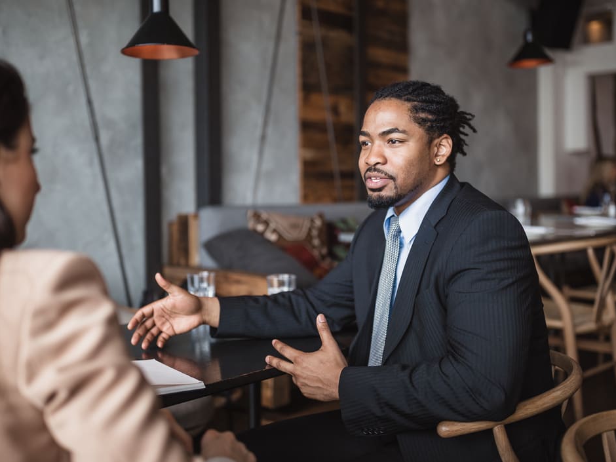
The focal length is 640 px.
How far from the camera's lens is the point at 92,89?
3.83 m

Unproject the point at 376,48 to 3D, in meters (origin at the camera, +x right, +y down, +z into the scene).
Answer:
(0.61, -1.64, 5.84)

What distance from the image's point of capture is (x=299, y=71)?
5.10m

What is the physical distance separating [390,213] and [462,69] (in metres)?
5.72

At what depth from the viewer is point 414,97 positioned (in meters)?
1.68

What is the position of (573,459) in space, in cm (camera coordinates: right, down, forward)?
(42, 36, 104)

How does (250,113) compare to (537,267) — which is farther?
(250,113)

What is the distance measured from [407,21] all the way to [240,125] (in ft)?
8.01

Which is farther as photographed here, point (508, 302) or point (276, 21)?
point (276, 21)

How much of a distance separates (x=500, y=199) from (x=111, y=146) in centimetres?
478

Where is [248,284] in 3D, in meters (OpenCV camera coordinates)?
(-0.32, 0.29, 3.44)

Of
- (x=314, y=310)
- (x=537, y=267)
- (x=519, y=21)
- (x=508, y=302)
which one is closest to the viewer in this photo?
(x=508, y=302)

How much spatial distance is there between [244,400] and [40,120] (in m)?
1.94

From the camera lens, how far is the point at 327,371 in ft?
4.71

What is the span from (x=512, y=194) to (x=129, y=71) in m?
5.21

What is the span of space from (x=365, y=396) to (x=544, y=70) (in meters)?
7.99

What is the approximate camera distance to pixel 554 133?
27.8 ft

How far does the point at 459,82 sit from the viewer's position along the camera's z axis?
22.9ft

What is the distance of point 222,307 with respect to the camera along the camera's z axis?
1.67 metres

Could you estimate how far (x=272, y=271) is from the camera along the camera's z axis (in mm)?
3678

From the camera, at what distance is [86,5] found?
381cm

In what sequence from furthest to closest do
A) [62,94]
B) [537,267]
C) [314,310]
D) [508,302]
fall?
[62,94] → [537,267] → [314,310] → [508,302]

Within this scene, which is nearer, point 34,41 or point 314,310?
point 314,310
